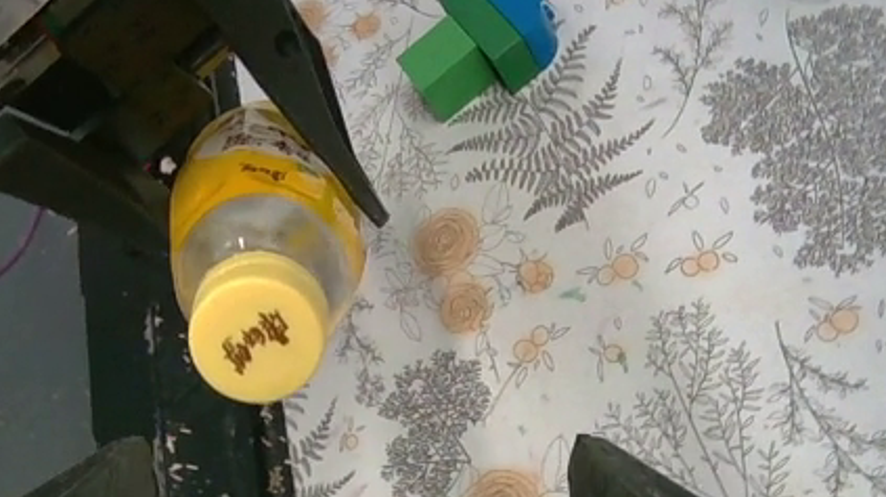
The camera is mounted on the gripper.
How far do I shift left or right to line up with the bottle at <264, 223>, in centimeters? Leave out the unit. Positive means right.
-2.5
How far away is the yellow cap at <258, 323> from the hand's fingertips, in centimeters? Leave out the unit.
4.2
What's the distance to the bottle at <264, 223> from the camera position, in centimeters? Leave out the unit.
20.6
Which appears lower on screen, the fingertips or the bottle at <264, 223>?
the fingertips
